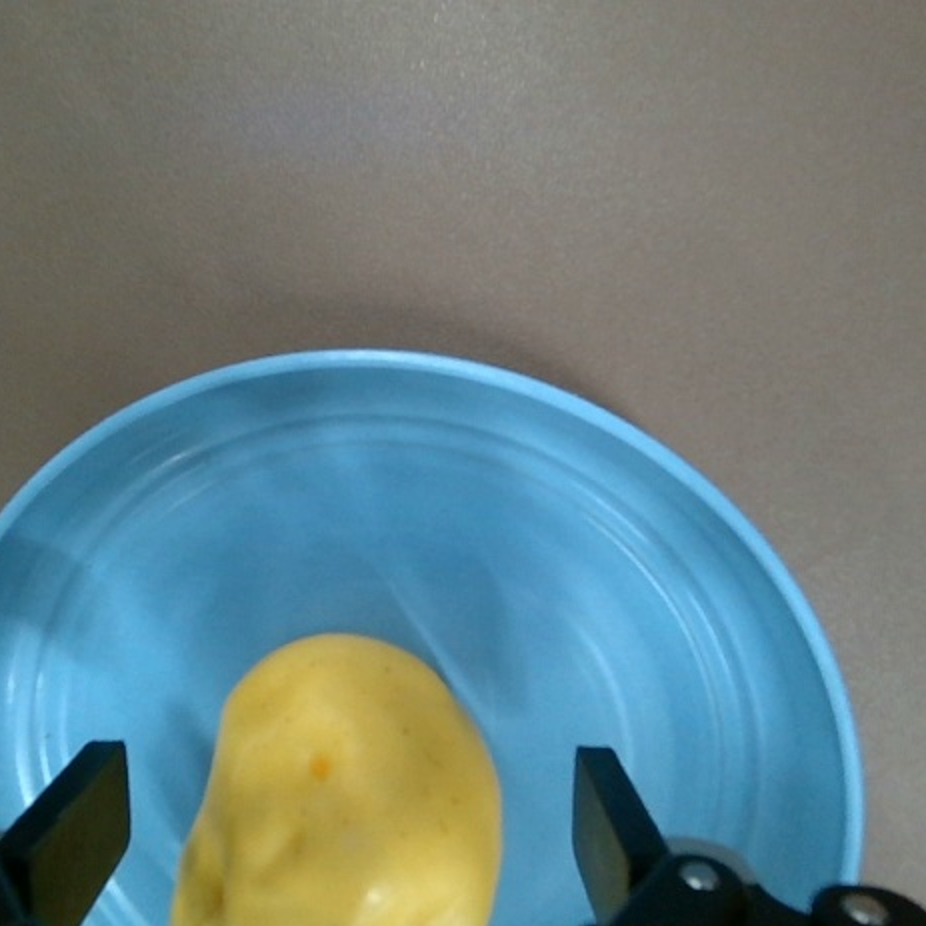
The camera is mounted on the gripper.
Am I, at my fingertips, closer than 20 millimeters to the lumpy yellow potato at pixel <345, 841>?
Nope.
